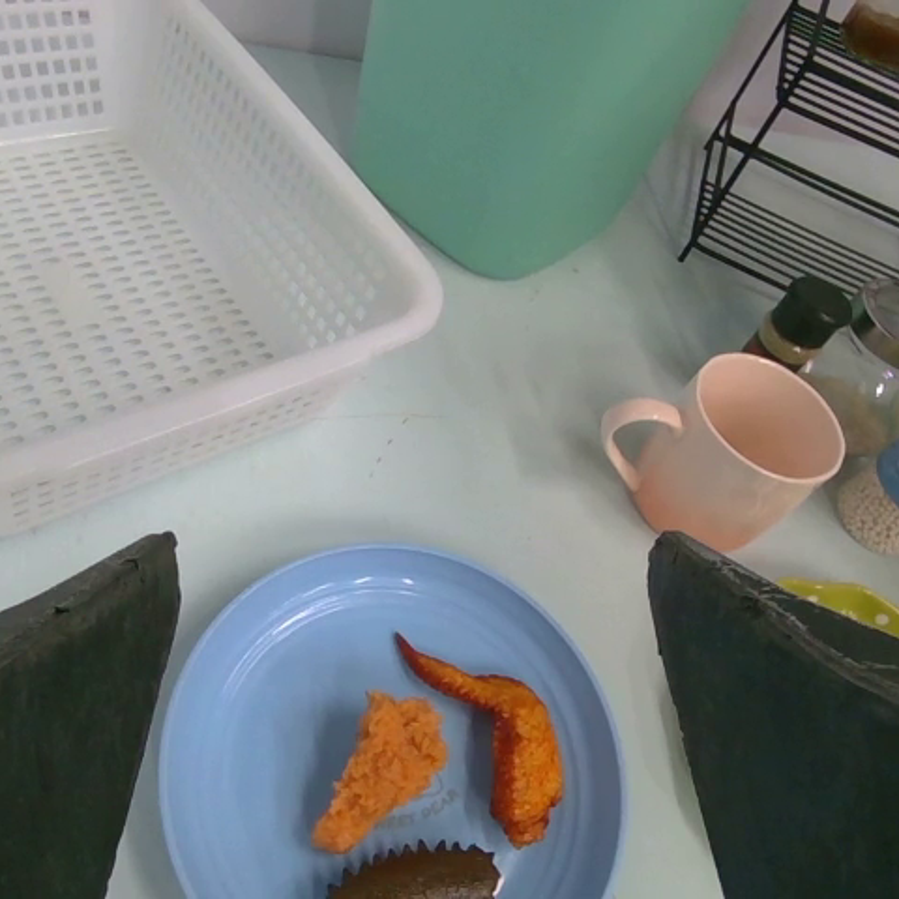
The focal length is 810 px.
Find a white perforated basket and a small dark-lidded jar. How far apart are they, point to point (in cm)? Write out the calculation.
White perforated basket: pixel (81, 270), depth ≈ 47.4 cm
Small dark-lidded jar: pixel (798, 326), depth ≈ 48.2 cm
Difference across the image ≈ 42.8 cm
Depth difference = 48.2 - 47.4 = 0.8 cm
Total distance = sqrt(difference across the image^2 + depth difference^2) = sqrt(42.8^2 + 0.8^2) = 42.8 cm
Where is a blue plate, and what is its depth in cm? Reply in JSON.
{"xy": [291, 656], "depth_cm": 36.7}
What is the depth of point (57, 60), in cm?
50.7
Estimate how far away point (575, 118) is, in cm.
45.8
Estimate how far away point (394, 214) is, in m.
0.58
